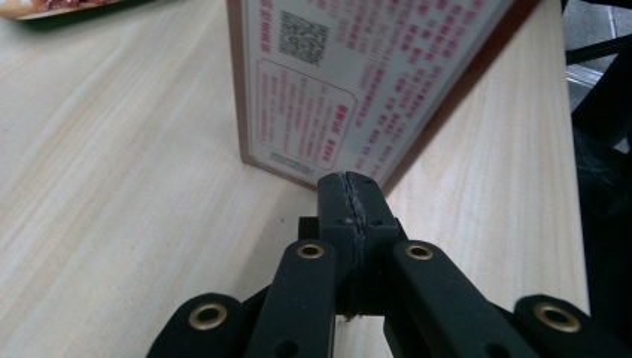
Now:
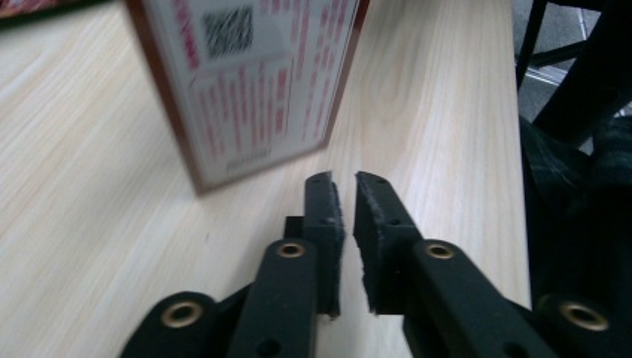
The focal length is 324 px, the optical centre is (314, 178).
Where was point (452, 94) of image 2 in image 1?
[505, 91]
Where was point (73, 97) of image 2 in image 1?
[151, 85]
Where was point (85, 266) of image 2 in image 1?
[174, 242]
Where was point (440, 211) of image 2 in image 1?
[498, 203]
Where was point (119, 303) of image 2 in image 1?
[207, 277]
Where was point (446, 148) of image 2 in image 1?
[501, 143]
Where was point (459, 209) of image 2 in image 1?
[516, 202]
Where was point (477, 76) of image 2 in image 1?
[529, 74]
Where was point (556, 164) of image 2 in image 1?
[598, 164]
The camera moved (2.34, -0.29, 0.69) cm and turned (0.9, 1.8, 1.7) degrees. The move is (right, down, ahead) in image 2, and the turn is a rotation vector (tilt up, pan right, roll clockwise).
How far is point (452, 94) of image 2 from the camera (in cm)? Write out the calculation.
In image 1: (505, 91)
Lens distortion: small
With the camera's turn undone = (505, 91) rotated by (-0.9, -1.8, -1.7) degrees = (488, 93)
Disparity in x = 488 - 452 = 36 px
Pixels from centre = 488 - 314 = 174 px
Depth = (focal length * move right - pixels from centre * move ahead) / disparity = (324 * 2.34 - 174 * 0.69) / 36 = (758.16 - 120.06) / 36 = 638.1 / 36 = 17.7 cm
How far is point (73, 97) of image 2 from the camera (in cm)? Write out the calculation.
In image 1: (151, 85)
Lens distortion: small
With the camera's turn undone = (151, 85) rotated by (-0.9, -1.8, -1.7) degrees = (136, 94)
Disparity in x = 136 - 73 = 63 px
Pixels from centre = 136 - 314 = -178 px
Depth = (focal length * move right - pixels from centre * move ahead) / disparity = (324 * 2.34 - (-178) * 0.69) / 63 = (758.16 - (-122.82)) / 63 = 880.98 / 63 = 14.0 cm
